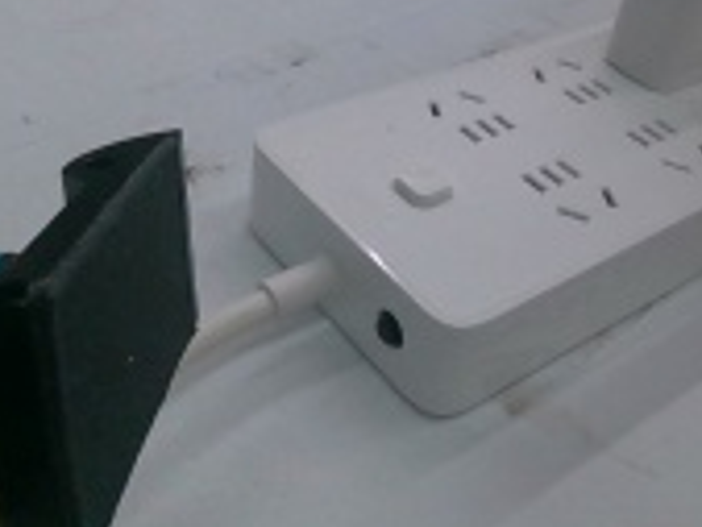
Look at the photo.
What is the depth value of the strip at pixel (562, 217)? 8.7 in
What is the depth value of the surface at (533, 192)? 9.0 in
What is the depth value of the square button at pixel (421, 188)? 8.7 in
What is the depth value of the surface at (500, 2)? 15.0 in
What is the depth value of the surface at (645, 342)? 9.2 in
What is the depth value of the surface at (313, 446)? 8.0 in
Report the depth value at the surface at (396, 508). 7.6 in
